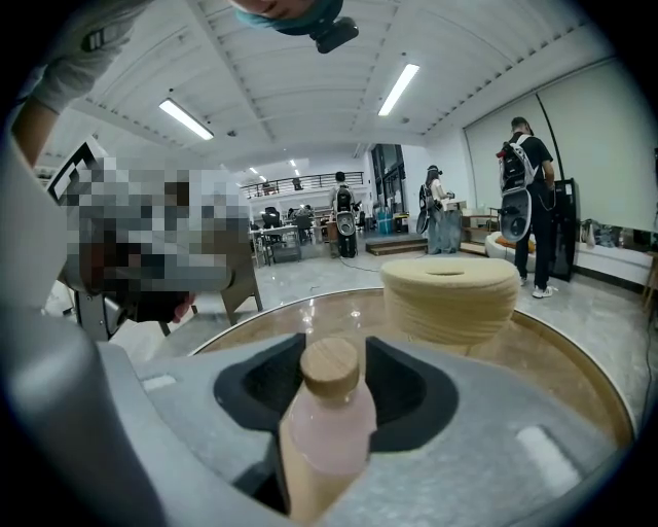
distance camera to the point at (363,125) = 2.93 m.
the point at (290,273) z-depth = 2.58 m.
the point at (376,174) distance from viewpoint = 5.64 m.
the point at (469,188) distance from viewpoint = 2.52 m.
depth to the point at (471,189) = 2.47 m.
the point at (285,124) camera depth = 2.63 m.
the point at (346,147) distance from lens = 5.11 m.
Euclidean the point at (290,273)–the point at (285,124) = 3.17 m.
